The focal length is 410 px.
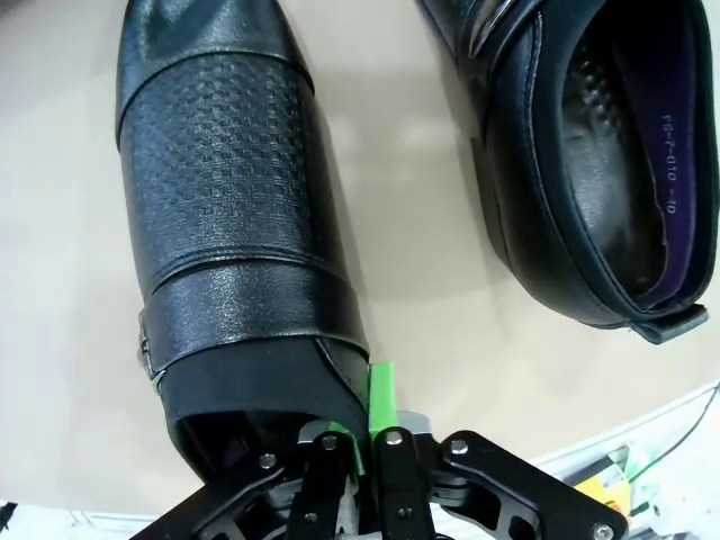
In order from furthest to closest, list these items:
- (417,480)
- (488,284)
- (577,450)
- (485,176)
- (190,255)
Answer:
1. (577,450)
2. (488,284)
3. (485,176)
4. (190,255)
5. (417,480)

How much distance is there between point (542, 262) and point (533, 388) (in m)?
0.12

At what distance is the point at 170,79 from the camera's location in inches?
4.73

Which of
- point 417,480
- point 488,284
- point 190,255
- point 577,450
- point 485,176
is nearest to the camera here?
point 417,480

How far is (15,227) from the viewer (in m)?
0.17

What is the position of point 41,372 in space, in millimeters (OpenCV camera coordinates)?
(-208, 62, 201)

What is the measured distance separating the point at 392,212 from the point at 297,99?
7.0 cm

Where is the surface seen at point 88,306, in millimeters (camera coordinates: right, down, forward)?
(-150, 16, 189)

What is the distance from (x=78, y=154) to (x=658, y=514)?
757 mm

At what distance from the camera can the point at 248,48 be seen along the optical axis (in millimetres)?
124

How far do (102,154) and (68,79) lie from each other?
48 mm

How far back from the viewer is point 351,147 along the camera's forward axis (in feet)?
0.57

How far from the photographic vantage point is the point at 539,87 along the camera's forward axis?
0.10 metres

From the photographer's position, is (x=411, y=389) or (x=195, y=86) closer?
(x=195, y=86)

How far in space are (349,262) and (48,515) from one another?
740 mm

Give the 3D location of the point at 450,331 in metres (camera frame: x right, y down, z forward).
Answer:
(0.046, 0.028, 0.207)

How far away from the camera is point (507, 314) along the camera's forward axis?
0.674ft

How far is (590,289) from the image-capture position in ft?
0.38

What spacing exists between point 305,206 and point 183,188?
0.128ft

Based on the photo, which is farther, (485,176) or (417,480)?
(485,176)

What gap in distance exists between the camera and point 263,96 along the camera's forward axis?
125mm

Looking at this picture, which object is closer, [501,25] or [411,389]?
[501,25]

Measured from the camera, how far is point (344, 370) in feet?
0.38
